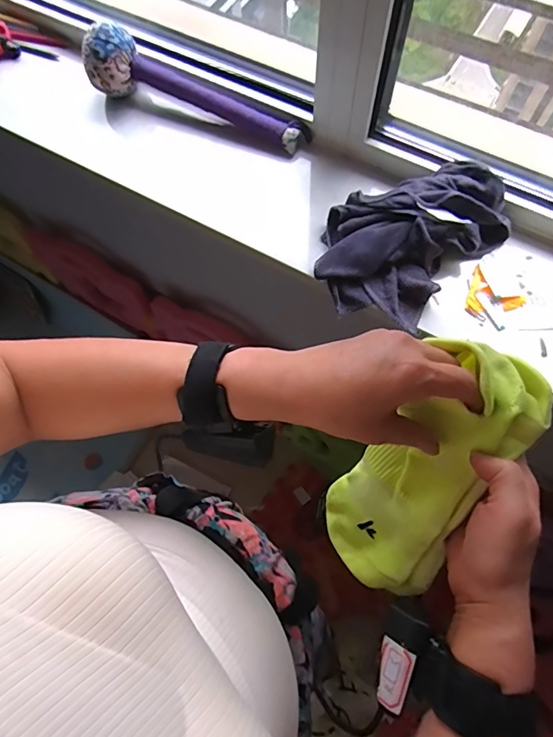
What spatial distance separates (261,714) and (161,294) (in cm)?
86.1

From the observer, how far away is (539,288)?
50.7cm

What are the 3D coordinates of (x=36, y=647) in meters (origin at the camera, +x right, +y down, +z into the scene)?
(-0.093, 0.108, 0.170)

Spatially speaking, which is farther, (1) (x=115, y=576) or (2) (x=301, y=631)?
(2) (x=301, y=631)

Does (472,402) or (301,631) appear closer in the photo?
(472,402)

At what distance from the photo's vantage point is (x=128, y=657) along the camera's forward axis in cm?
19.2

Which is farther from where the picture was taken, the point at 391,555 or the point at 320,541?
the point at 320,541

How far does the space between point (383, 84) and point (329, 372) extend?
15.63 inches

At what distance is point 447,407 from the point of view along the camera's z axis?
0.331 m

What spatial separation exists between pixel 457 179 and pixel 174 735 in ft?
1.766

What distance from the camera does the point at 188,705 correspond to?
0.650ft

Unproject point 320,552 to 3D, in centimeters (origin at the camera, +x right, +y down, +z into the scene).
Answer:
(13.1, 55.3, 132.5)

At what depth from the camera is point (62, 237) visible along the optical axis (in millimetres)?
1062

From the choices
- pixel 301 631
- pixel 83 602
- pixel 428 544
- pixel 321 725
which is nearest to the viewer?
pixel 83 602

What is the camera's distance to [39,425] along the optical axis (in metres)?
0.315

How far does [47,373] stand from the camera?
306mm

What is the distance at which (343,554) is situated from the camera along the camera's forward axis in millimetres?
384

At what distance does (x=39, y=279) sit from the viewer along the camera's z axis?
136.4cm

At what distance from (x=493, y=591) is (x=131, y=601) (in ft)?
0.738

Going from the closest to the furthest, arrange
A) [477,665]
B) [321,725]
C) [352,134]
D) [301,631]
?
[477,665] < [301,631] < [352,134] < [321,725]

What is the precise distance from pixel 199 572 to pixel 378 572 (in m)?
0.146

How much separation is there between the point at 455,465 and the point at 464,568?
0.238 feet

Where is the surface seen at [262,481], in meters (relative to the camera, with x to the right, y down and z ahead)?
(-0.042, 0.350, 1.361)
